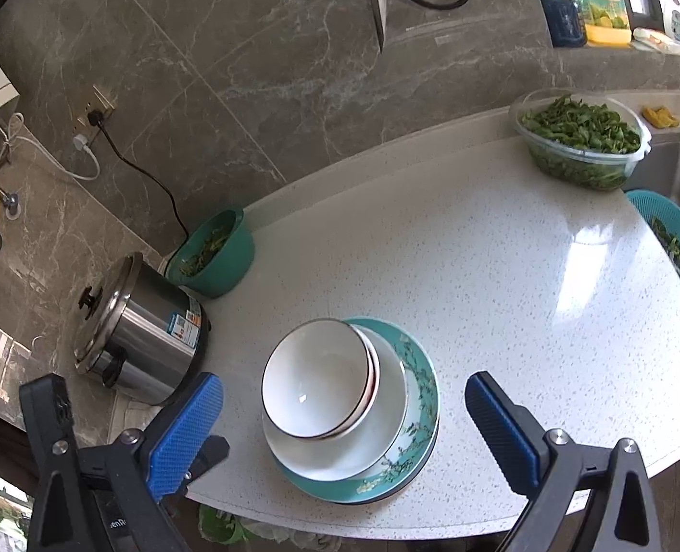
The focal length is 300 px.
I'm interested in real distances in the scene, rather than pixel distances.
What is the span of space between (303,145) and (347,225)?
182mm

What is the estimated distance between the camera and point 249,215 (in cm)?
66.5

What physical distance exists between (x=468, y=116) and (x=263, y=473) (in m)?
0.706

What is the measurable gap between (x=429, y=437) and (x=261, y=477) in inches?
10.82

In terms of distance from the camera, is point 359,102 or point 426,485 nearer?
point 426,485

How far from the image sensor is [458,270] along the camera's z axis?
400 millimetres

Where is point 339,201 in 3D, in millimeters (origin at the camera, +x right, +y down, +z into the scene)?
(0, -158, 612)

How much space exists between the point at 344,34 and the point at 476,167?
33.5cm

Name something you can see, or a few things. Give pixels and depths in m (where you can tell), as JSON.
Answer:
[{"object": "clear bowl", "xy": [583, 143]}, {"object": "teal colander", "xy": [668, 235]}, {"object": "white plate", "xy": [389, 418]}, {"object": "teal basin", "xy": [217, 260], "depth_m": 0.558}, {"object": "steel cooker", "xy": [144, 337], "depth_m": 0.403}, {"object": "white bowl", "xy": [318, 384]}]

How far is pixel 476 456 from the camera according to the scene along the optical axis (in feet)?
0.832

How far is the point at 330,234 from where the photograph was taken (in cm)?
56.8

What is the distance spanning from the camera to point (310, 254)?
560 mm

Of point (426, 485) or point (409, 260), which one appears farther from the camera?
point (409, 260)

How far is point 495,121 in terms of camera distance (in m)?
0.459

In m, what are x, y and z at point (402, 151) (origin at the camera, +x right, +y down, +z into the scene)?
(0.122, -0.242, 0.531)

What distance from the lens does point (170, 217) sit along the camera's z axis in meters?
0.646

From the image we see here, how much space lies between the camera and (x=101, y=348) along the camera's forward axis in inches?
13.17

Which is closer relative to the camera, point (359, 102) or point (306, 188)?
point (359, 102)
